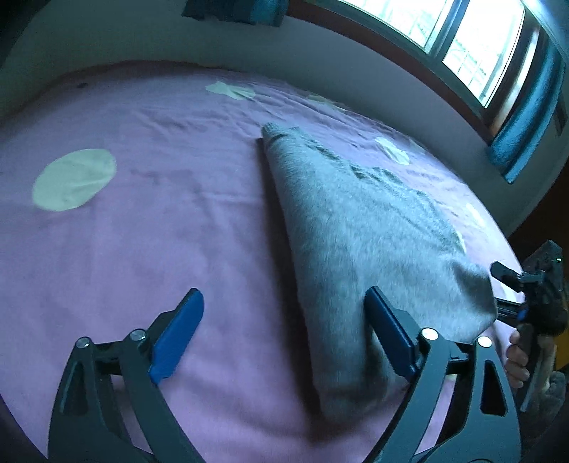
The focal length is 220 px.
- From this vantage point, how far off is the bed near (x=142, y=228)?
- 5.0 inches
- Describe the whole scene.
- A grey piece of fabric, which looks like a garment, is draped in a raised heap on a purple surface with pale round spots. Black gripper fingers with blue pads reach in from the bottom, and another dark gripper with a hand near it is at the right edge. A window with blue curtains is in the background.
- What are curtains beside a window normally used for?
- They are used to block light and give privacy.
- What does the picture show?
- It shows grippers around a grey piece of cloth on a purple spotted bedspread in a room with a window.
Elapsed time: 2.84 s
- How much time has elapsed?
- The elapsed time is 2.84 s.
